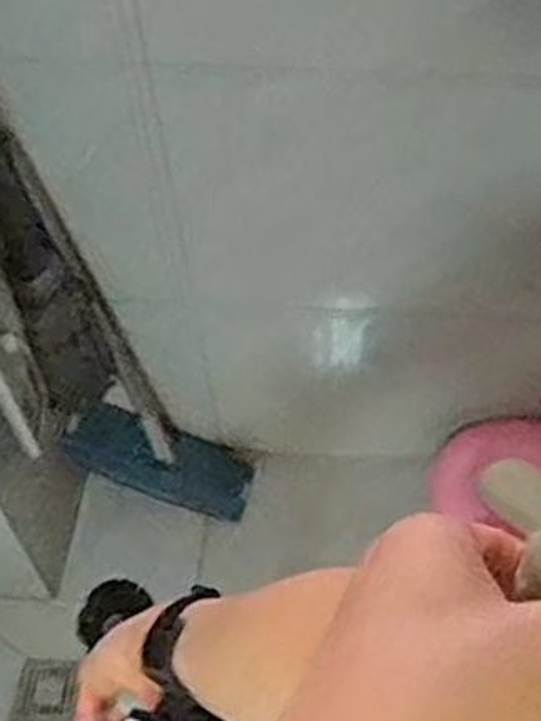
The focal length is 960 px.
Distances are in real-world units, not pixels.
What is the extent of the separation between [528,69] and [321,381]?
0.648m

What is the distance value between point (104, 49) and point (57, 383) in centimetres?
47.5

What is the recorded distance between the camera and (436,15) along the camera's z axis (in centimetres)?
105.4

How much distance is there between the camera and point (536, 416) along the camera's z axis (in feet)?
5.126

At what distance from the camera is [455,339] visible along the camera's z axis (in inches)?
59.31

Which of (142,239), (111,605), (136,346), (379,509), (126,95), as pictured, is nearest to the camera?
(111,605)

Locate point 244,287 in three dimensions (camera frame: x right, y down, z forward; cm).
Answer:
(-3.5, -10.6, 145.2)

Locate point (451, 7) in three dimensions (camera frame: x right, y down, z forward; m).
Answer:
(0.195, -0.375, 1.040)

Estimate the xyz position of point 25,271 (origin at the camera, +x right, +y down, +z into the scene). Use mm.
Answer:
(-315, -113, 1301)

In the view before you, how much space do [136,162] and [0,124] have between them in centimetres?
16.5

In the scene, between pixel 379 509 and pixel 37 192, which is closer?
pixel 37 192

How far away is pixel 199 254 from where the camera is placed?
1.401 m

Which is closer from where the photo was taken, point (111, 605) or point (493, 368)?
point (111, 605)

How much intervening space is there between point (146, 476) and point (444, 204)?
655 millimetres

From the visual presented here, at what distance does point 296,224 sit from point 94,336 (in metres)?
0.336

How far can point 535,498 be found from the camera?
1470 millimetres

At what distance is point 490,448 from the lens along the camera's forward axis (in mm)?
1503

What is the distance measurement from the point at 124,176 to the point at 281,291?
0.297 m

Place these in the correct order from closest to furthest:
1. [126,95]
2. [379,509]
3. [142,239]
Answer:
[126,95], [142,239], [379,509]

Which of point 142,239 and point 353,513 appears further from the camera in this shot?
point 353,513

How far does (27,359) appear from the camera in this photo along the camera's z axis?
1280mm

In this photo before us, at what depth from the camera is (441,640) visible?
19.3 centimetres

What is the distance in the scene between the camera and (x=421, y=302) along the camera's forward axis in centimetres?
146.1
